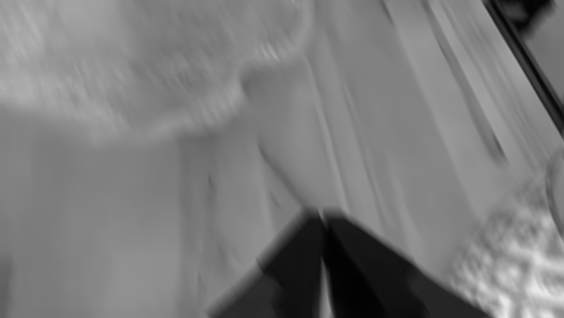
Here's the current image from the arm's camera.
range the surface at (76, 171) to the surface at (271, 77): 15.2 centimetres
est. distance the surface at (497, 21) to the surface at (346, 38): 17.1 centimetres
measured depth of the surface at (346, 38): 36.3 centimetres
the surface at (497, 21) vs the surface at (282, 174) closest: the surface at (282, 174)
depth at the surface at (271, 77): 32.4 centimetres
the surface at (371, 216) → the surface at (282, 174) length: 6.4 centimetres
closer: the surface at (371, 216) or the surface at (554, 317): the surface at (554, 317)
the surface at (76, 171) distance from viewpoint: 25.7 centimetres
